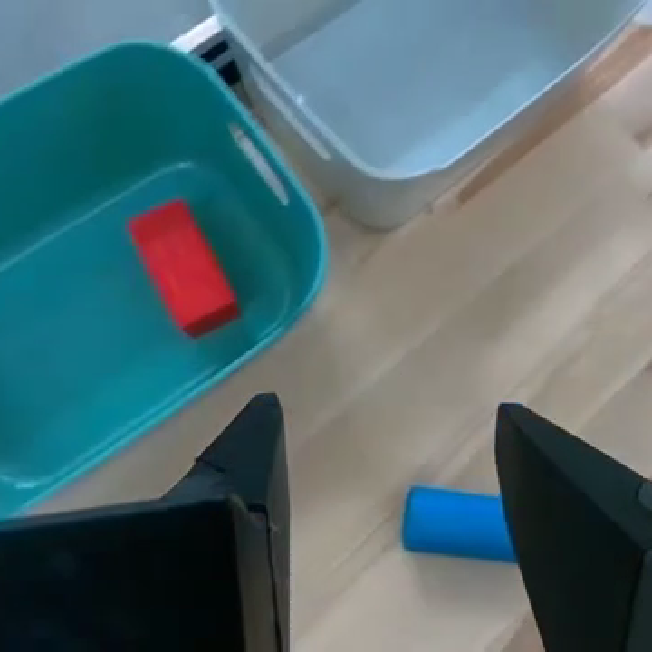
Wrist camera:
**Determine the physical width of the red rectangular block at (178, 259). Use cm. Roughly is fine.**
3

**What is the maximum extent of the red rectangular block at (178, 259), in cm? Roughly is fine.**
7

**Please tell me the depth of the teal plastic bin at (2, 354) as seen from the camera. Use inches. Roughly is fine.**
11

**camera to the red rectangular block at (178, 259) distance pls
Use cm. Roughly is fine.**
28

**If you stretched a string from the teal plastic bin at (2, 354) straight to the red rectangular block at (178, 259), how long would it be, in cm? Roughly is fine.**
10

